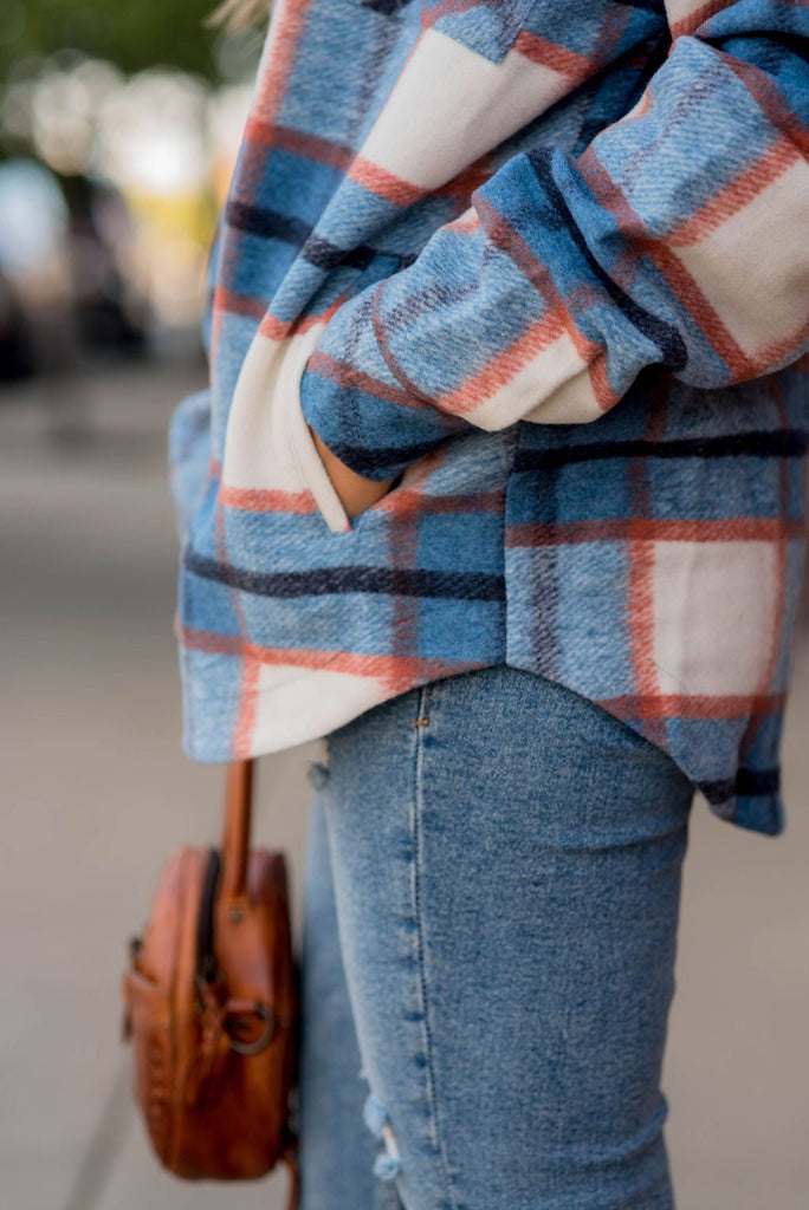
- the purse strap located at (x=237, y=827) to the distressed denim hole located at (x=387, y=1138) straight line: 26.6 cm
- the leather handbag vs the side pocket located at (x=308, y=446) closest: the side pocket
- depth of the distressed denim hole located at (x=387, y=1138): 125.9 cm
